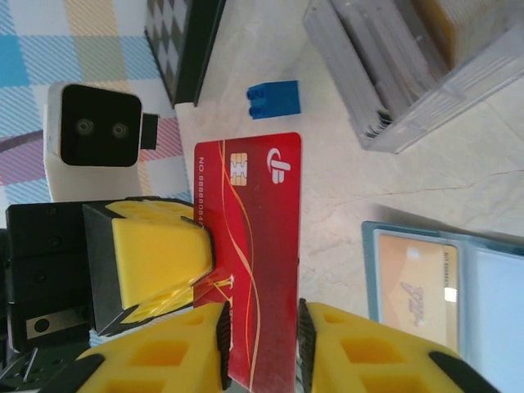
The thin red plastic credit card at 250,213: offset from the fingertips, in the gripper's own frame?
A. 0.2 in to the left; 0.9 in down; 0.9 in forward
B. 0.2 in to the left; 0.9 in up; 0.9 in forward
B.
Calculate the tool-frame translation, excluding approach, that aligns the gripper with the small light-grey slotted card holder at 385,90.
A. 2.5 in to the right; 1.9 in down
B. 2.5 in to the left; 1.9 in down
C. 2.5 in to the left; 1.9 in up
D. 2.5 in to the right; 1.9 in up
D.
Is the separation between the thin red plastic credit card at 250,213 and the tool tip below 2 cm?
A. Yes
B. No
B.
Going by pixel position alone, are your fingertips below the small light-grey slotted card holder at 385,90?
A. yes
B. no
A.
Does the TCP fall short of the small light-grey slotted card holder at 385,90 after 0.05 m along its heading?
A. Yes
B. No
A.
